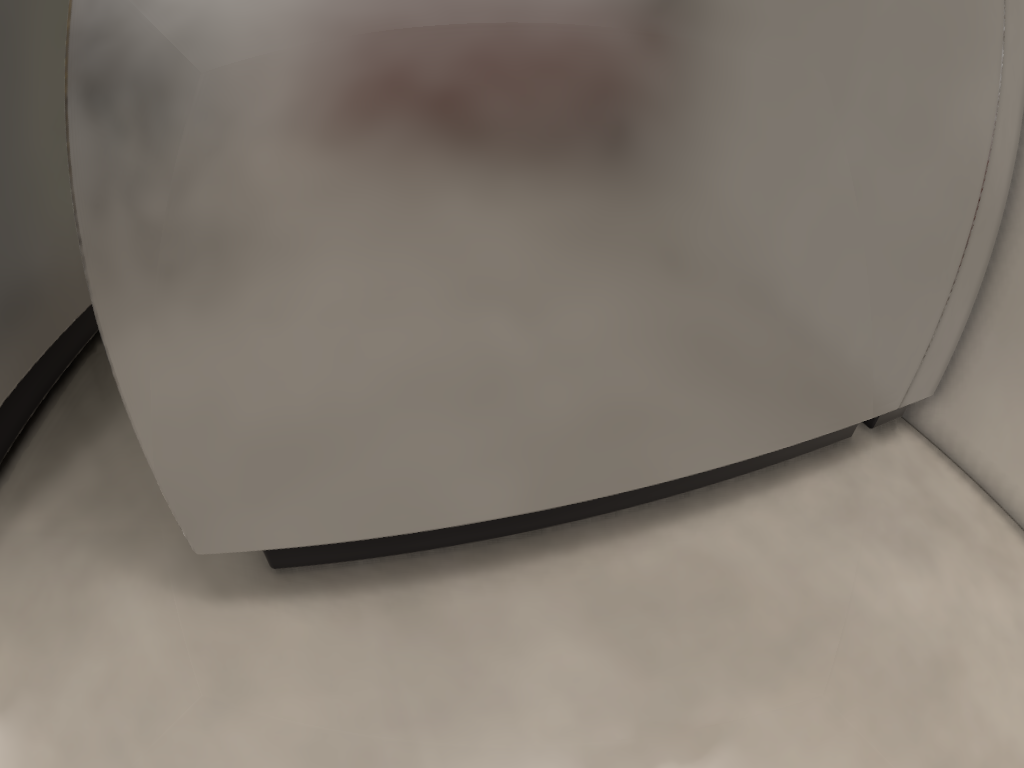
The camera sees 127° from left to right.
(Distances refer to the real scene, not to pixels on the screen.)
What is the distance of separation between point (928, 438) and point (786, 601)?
0.472 meters

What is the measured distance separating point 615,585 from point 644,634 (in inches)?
1.69

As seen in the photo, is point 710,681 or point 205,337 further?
point 710,681

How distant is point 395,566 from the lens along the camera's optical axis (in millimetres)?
291

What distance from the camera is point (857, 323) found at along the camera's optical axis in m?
0.290

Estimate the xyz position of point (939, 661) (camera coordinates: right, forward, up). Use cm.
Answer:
(35.2, 21.0, -22.8)

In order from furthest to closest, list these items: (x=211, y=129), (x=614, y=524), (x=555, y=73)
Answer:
1. (x=614, y=524)
2. (x=555, y=73)
3. (x=211, y=129)

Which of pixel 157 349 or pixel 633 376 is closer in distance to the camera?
pixel 157 349

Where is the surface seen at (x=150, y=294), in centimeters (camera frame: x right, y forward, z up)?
(-13.3, 13.1, 3.3)

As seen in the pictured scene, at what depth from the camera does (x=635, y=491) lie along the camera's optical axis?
0.345 m

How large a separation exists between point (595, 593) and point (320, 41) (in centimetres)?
33.1

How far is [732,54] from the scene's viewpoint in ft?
0.493

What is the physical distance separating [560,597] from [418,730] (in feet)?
0.422

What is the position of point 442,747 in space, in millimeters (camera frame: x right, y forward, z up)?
(-37, 190, -193)

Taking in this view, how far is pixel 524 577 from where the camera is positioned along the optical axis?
11.64 inches

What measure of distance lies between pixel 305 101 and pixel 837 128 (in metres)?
0.266

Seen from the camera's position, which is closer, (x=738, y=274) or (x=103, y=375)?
(x=738, y=274)

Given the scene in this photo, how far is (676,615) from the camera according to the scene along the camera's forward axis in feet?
0.899

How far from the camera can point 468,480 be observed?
0.234 meters

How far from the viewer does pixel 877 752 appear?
16.3cm

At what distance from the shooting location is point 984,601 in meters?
0.248

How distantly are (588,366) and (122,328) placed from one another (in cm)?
20.6

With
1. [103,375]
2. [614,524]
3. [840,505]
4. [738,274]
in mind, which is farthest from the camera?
[103,375]
